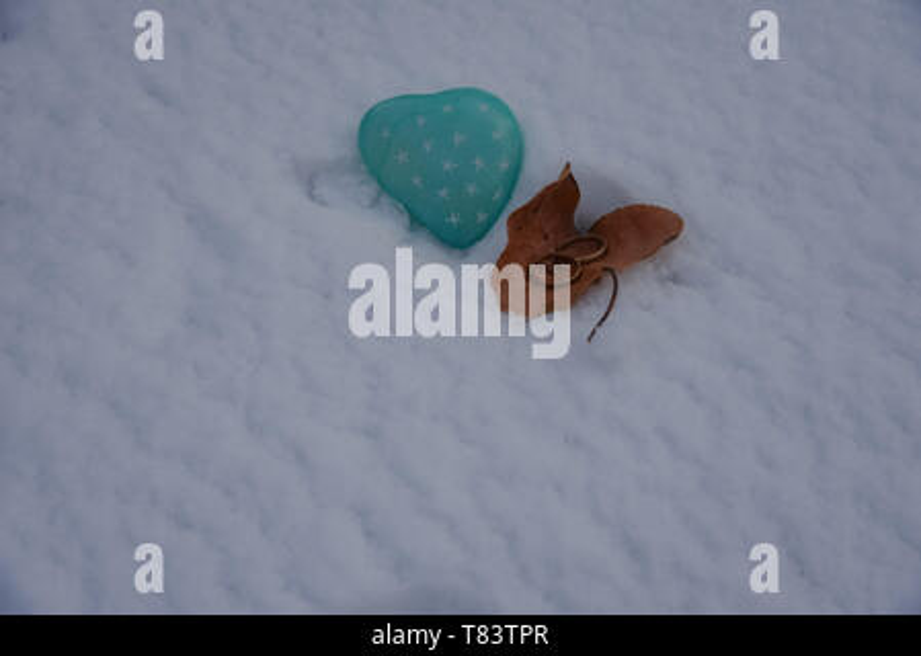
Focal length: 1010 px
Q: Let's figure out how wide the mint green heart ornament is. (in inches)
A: 2.7
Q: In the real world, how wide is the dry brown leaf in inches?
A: 2.8
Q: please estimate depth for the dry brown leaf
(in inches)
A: 16.2
